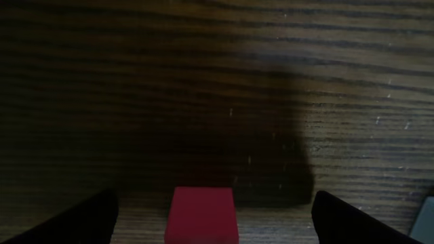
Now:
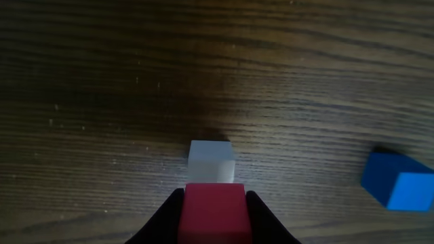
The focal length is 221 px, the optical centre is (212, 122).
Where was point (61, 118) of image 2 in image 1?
[254, 175]
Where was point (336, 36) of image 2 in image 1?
out of view
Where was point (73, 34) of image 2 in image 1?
[303, 57]
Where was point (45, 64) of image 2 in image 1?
[251, 101]
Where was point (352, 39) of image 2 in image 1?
out of view
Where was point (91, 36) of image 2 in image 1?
[330, 59]
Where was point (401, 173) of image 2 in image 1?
out of view
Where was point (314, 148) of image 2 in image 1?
out of view
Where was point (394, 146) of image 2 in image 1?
out of view
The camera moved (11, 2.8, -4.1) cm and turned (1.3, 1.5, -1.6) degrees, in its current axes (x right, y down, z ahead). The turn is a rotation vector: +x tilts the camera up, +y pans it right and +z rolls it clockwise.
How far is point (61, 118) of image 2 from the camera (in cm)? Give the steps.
In image 1: (254, 175)
Lens distortion: small
Corrected for the turn = (254, 175) rotated by (-1.3, -1.5, 1.6) degrees = (247, 181)
Parallax in x = 247 − 61 = 186 px
Pixels from centre = 247 − 212 = 35 px
Depth = (focal length × move right − pixels from centre × move ahead) / parallax = (221 × 11 − 35 × (-4.1)) / 186 = (2431 − (-143.5)) / 186 = 2574.5 / 186 = 13.8 cm
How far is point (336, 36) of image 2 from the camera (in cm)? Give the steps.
In image 1: out of view, so can't triangulate
Depth by eye ≈ 12.6 cm
